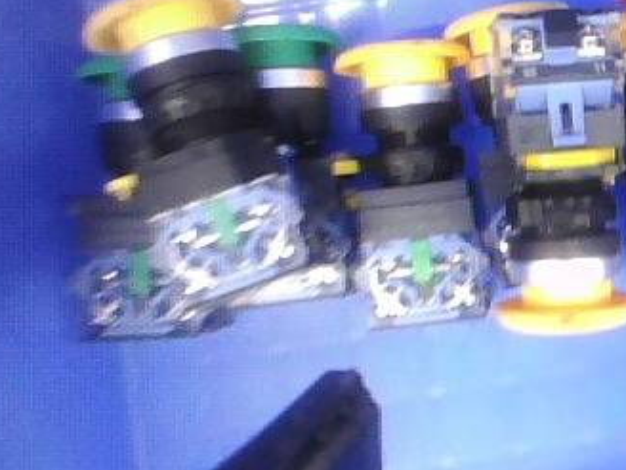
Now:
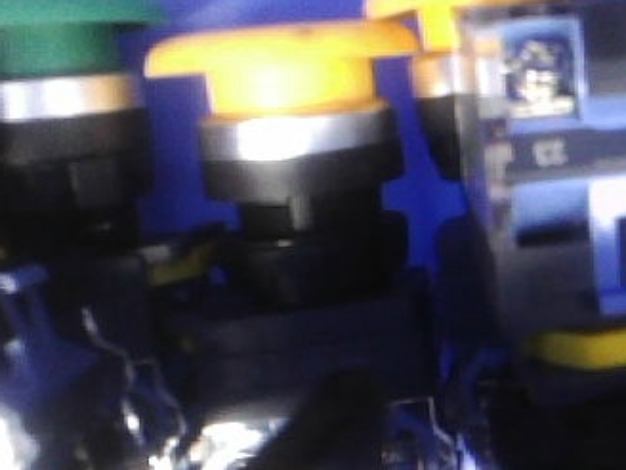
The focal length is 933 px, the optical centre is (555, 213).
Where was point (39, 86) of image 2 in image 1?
[283, 72]
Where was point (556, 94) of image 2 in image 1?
[533, 51]
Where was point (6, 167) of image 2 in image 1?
[269, 110]
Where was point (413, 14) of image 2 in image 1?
[468, 35]
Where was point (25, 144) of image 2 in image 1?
[277, 99]
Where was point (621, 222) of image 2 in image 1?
[562, 105]
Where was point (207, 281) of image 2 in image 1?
[360, 176]
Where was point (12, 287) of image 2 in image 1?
[285, 151]
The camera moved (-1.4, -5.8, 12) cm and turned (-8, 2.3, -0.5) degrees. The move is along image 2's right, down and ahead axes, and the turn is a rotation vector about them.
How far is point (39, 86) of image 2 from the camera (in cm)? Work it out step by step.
Same point in image 1: (283, 72)
Lens distortion: small
Corrected for the turn = (283, 72) rotated by (8, -2.3, 0.5) degrees = (234, -70)
Parallax in x = 234 - 39 = 195 px
Pixels from centre = 234 - 555 = -321 px
Depth = (focal length * move right - pixels from centre * move ahead) / parallax = (933 * (-1.4) - (-321) * 12) / 195 = (-1306.2 - (-3852)) / 195 = 2545.8 / 195 = 13.1 cm
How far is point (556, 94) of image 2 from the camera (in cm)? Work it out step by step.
Same point in image 1: (533, 51)
Lens distortion: small
Corrected for the turn = (533, 51) rotated by (8, -2.3, 0.5) degrees = (496, -88)
Parallax in y = -88 - 94 = -182 px
Pixels from centre = -88 - 213 = -301 px
Depth = (focal length * move down - pixels from centre * move ahead) / parallax = (933 * (-5.8) - (-301) * 12) / (-182) = (-5411.4 - (-3612)) / (-182) = -1799.4 / (-182) = 9.9 cm
